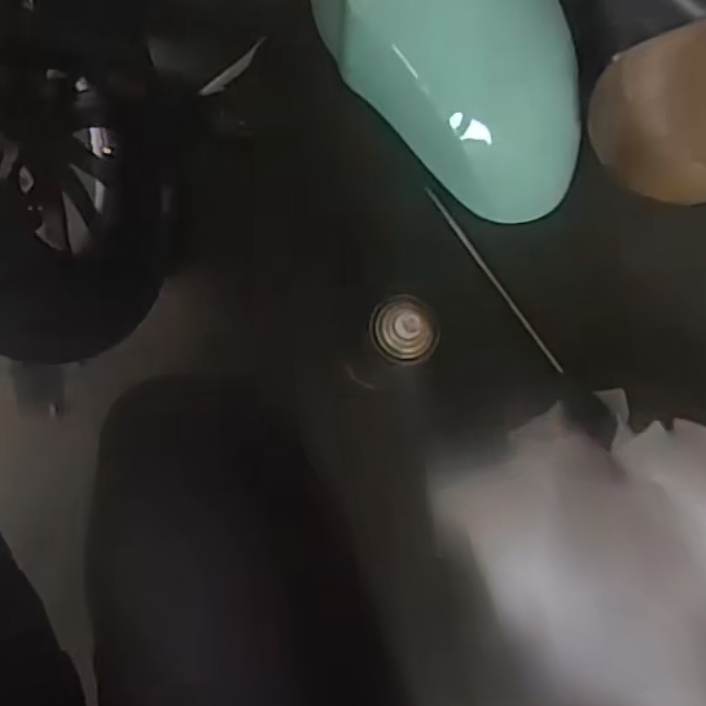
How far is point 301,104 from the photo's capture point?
84.7cm

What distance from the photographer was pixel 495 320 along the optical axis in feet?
2.96

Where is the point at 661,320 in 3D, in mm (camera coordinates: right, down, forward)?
(340, -46, 859)

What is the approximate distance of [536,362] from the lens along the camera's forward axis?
88.4 centimetres

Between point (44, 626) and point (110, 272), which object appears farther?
point (110, 272)

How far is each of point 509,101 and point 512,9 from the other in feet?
0.34

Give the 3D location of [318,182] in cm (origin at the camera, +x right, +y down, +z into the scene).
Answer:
(-4.3, -20.7, 83.7)

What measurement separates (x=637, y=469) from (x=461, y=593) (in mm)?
225

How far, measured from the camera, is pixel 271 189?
2.766 ft

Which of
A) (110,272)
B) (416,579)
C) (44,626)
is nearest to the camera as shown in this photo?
(44,626)

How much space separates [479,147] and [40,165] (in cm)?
51.6

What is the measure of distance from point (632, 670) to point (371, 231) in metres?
0.52

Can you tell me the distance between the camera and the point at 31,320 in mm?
582

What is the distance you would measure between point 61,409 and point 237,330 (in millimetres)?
216

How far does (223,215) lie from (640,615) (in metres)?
0.61

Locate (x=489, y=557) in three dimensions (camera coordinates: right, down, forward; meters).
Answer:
(0.129, 0.193, 0.788)

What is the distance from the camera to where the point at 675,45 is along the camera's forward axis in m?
0.72

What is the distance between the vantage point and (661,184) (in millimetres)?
810

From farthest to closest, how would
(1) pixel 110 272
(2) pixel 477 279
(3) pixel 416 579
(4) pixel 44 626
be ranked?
(2) pixel 477 279 > (3) pixel 416 579 > (1) pixel 110 272 > (4) pixel 44 626

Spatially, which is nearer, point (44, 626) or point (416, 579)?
point (44, 626)

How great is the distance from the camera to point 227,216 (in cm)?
84.8

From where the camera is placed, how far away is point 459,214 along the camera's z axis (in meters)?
0.89

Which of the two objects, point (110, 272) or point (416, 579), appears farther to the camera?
point (416, 579)
